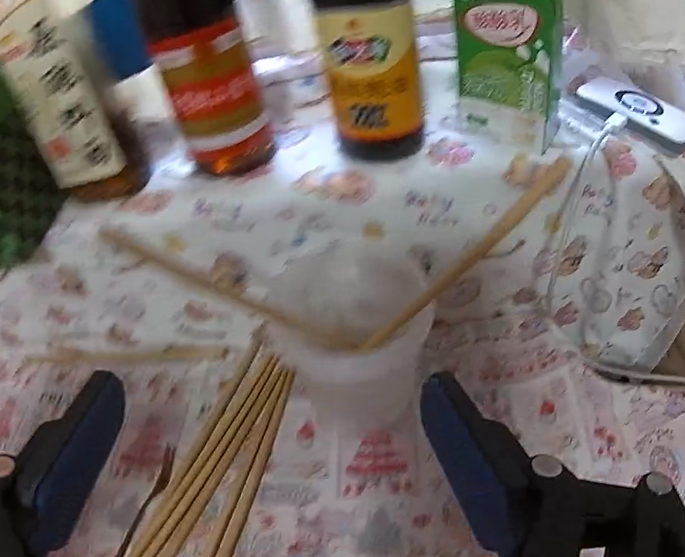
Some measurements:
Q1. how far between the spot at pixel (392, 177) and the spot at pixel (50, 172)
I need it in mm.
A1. Approximately 253 mm.

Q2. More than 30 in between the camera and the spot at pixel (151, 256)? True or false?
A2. False.

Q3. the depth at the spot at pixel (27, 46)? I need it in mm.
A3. Approximately 190 mm.

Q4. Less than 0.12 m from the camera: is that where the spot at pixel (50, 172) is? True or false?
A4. False.

